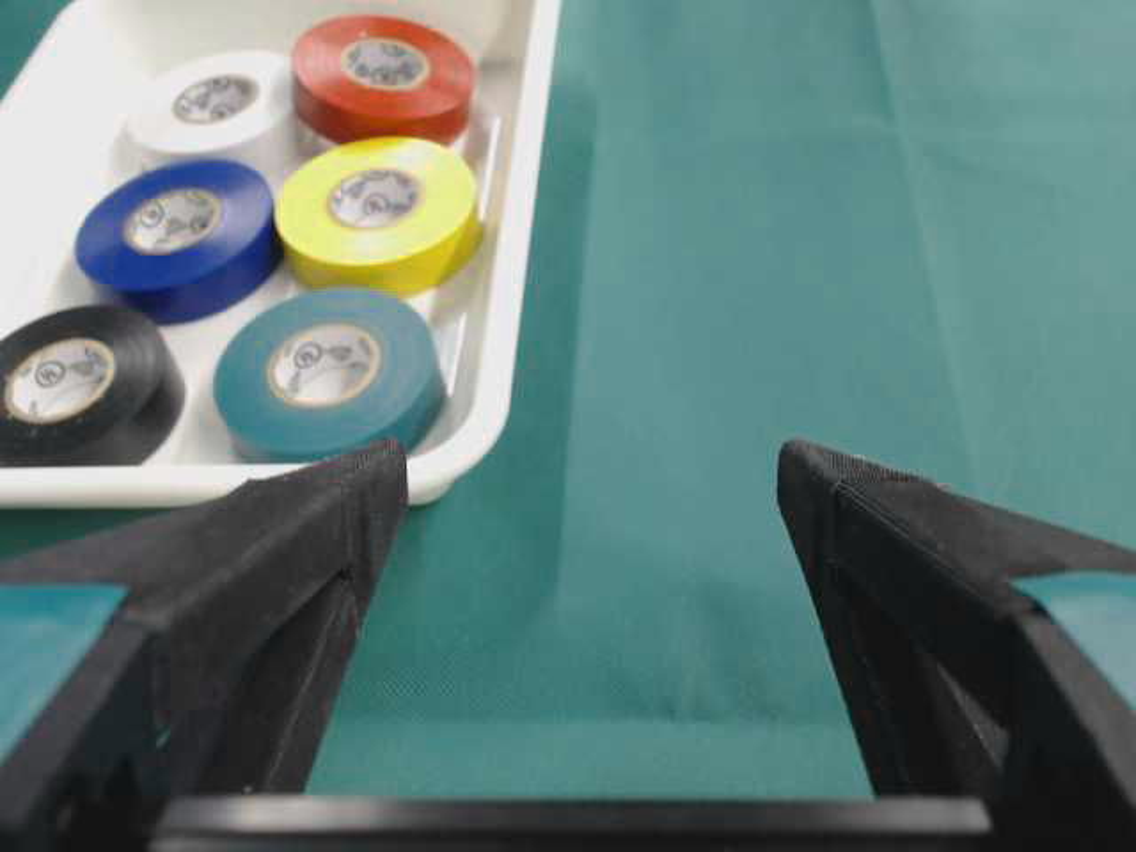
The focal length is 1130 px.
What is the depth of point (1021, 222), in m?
0.41
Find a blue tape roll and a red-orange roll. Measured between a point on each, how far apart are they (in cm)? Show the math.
Blue tape roll: pixel (183, 240), depth: about 41.9 cm
Red-orange roll: pixel (373, 75), depth: about 45.6 cm
Offset in the image plane: about 9.7 cm
Depth offset = 45.6 - 41.9 = 3.7 cm
Distance = sqrt(offset in the image plane^2 + depth offset^2) = sqrt(9.7^2 + 3.7^2) = 10.4 cm
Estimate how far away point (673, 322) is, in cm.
39.3
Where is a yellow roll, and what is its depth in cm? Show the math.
Pixel: (380, 212)
Opposite edges: (278, 229), (474, 208)
Apparent span = sqrt((474 - 278)^2 + (229 - 208)^2) = 197 px
Real span: about 7.2 cm
Depth = focal length * real span / apparent span = 1130 * 7.2 / 197 = 41.3 cm
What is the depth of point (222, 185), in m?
0.43
